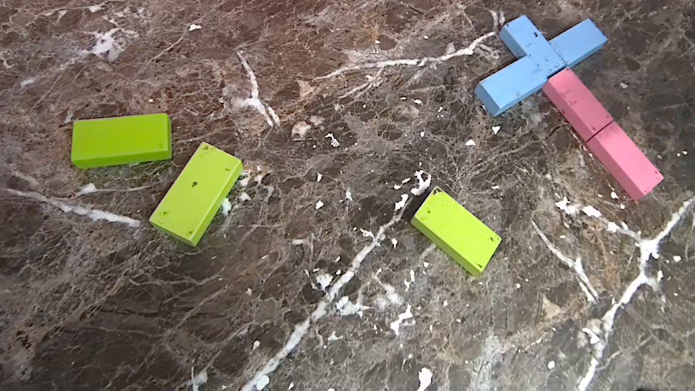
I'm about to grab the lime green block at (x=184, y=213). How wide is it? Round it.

0.03 m

